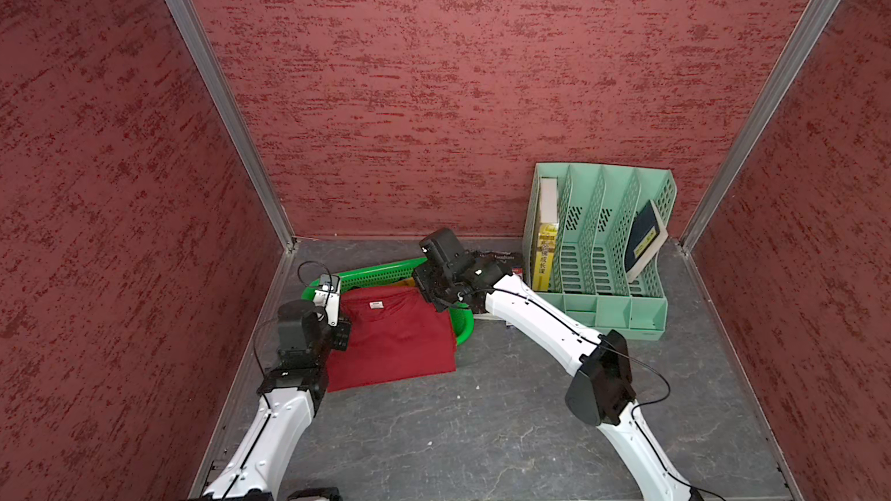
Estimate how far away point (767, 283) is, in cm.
94.7
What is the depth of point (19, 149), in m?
0.52
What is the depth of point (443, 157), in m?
1.06
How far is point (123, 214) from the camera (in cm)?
67.5
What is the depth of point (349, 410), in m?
0.91
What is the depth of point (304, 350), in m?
0.64
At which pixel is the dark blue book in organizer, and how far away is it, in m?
(647, 233), 1.048 m
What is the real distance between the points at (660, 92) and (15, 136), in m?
1.09
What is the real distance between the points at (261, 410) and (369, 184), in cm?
71.1
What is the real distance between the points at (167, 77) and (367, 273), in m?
0.54
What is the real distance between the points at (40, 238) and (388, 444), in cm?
64.1
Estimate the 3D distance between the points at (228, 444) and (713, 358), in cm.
110.3
